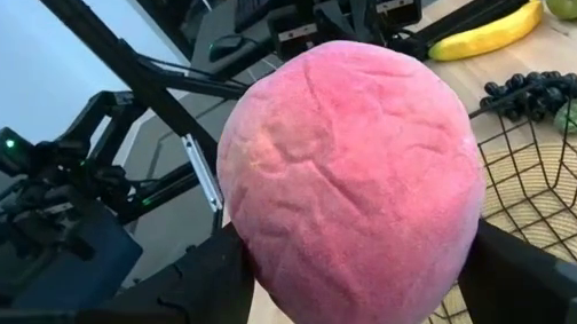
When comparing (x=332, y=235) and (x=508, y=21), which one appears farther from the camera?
(x=508, y=21)

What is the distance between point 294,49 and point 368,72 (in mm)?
400

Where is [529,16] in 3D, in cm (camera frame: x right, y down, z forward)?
(37.0, -22.3, 53.5)

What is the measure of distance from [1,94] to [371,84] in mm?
3055

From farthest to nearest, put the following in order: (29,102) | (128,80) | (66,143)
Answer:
(29,102) → (66,143) → (128,80)

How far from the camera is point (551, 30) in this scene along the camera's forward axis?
1.710ft

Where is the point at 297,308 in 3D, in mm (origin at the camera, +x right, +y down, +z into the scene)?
(2, 34, 84)

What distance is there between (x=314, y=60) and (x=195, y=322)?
0.062m

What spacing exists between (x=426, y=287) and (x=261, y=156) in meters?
0.047

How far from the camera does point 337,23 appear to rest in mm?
415

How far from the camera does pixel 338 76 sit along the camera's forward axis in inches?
3.37

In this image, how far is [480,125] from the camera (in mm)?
476

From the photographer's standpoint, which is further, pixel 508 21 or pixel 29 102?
pixel 29 102

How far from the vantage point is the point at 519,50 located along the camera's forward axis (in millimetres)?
531

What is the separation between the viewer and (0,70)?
2.509m

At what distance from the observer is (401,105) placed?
0.082m

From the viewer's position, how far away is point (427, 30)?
0.669 m

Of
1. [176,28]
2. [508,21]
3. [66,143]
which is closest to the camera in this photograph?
[508,21]

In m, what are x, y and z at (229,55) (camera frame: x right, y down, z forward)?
(-0.158, -0.290, 1.028)

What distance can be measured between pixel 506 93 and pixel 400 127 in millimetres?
456

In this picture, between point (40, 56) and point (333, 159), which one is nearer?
point (333, 159)

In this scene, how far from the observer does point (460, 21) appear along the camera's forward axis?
0.637 m

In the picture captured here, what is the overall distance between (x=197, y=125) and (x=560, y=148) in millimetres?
583
